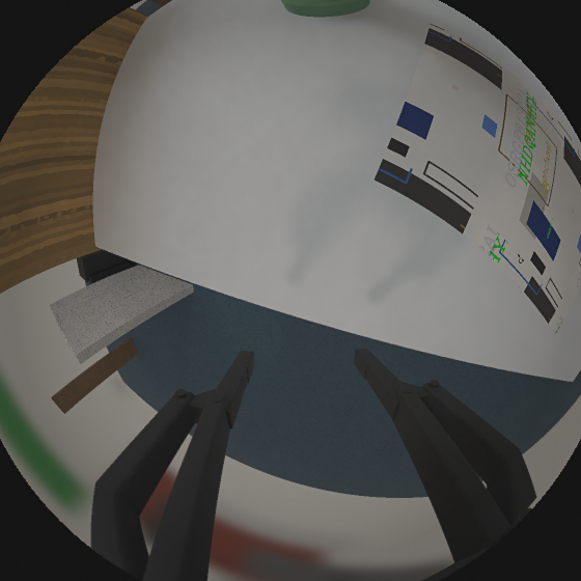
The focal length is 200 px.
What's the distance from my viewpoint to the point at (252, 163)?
It's roughly 5.6 inches from the lens.

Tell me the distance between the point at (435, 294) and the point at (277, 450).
Close to 114.0 inches.

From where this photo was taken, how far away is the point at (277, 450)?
Looks like 82.4 inches.

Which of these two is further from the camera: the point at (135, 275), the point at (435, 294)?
The more distant is the point at (135, 275).

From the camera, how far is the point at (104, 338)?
28.2 inches from the camera.

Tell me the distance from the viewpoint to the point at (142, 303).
Around 41.4 inches.

